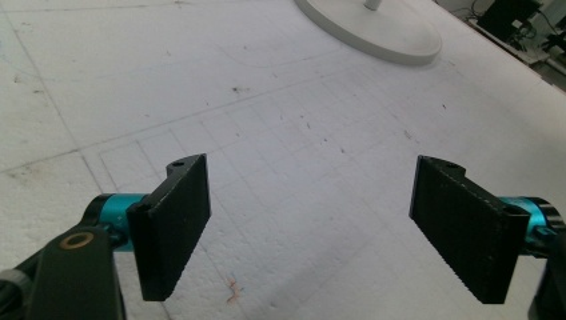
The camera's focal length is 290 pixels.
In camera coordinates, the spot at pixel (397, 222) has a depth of 18.4 centimeters.
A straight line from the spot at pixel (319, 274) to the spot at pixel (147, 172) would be 10.4 centimeters long.
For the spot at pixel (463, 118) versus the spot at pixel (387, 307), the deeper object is the spot at pixel (463, 118).
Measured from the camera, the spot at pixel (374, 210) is 18.5 centimeters away.
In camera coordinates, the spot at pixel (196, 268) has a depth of 13.1 centimeters.
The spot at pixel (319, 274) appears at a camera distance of 14.8 centimeters.
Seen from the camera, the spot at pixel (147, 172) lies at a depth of 15.2 centimeters.
